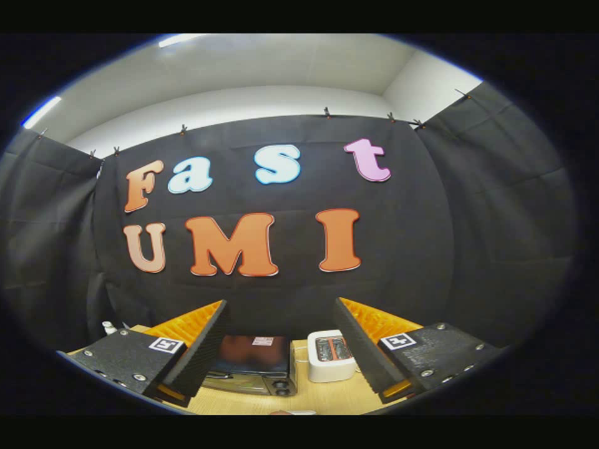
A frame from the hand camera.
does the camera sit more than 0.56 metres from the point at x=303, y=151 Yes.
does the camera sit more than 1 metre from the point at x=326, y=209 No.
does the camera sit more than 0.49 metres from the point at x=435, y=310 Yes.
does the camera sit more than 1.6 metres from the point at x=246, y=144 No.
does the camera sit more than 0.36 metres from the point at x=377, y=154 Yes.
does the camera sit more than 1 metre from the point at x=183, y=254 No.
